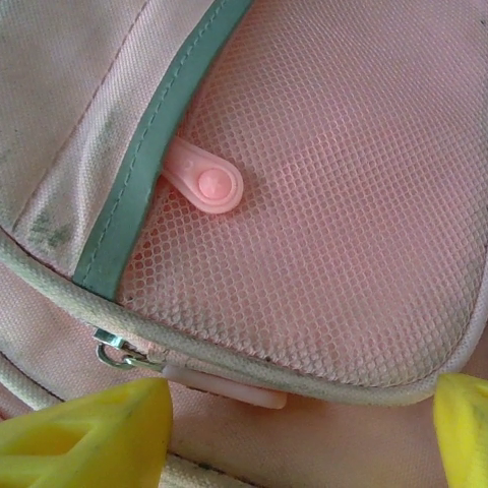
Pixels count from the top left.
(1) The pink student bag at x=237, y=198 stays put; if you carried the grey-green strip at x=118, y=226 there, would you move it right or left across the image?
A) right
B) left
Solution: A)
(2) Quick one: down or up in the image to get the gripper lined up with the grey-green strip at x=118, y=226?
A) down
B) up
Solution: B)
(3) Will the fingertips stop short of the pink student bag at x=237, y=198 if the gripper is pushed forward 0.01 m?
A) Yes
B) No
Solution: A)
